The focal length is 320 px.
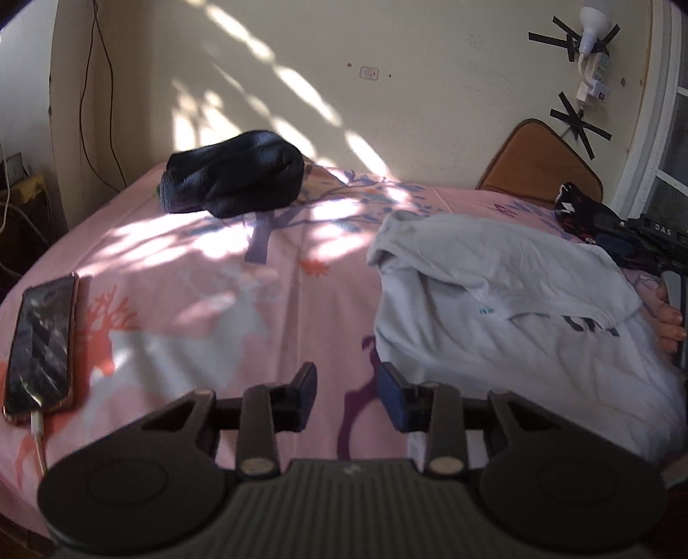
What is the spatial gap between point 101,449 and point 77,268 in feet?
1.044

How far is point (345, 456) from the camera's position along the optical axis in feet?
0.564

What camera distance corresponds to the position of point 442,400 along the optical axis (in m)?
0.089

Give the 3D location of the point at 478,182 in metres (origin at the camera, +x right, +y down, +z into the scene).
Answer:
(0.276, -0.249, 0.630)

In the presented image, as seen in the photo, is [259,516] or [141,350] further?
[141,350]

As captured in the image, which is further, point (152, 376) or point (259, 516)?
point (152, 376)

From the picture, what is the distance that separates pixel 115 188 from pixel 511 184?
0.857 m

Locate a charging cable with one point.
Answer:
(37,424)

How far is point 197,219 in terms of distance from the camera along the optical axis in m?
0.361

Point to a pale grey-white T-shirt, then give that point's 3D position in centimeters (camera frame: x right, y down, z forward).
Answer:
[494,300], at (13.4, 0.4, 28.0)

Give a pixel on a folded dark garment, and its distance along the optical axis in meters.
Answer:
(231, 180), 0.361 meters

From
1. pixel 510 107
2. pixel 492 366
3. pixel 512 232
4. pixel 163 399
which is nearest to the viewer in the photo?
pixel 163 399

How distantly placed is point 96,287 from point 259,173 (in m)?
0.235

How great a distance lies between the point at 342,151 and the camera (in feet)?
1.883

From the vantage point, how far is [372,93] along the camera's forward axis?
1.659 ft

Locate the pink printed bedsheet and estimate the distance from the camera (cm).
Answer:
[171, 280], 26.4 cm

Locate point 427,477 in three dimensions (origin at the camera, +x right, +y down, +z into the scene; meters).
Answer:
(0.016, 0.037, 0.058)

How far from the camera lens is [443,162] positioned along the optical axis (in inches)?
23.65

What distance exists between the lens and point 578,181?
0.610m

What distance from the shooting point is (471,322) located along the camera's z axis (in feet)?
0.884

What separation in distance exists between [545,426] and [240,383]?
17.9cm
